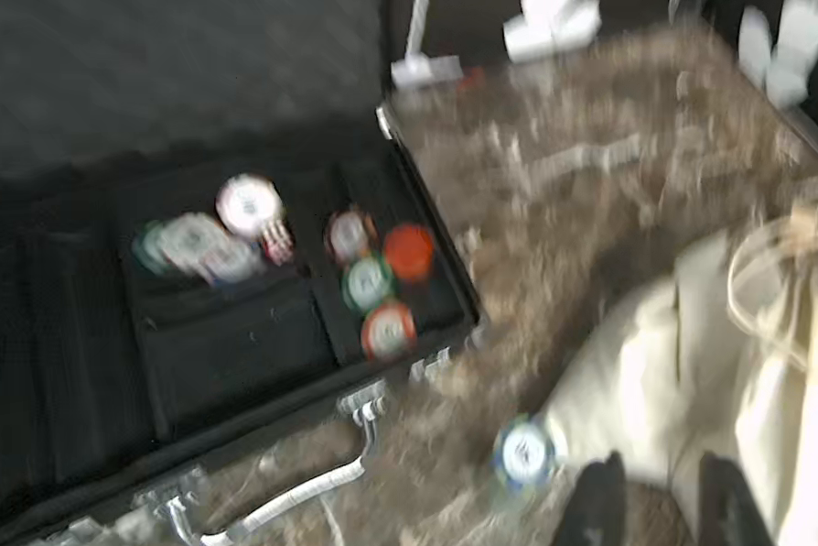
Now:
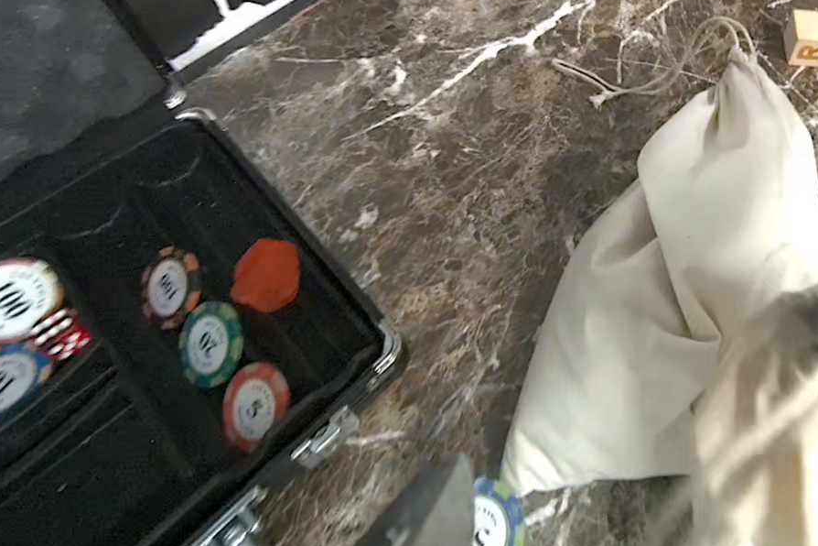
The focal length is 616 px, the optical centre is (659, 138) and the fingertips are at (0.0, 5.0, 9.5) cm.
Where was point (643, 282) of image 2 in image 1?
[662, 343]
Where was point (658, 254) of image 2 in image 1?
[678, 329]
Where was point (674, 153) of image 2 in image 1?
[703, 270]
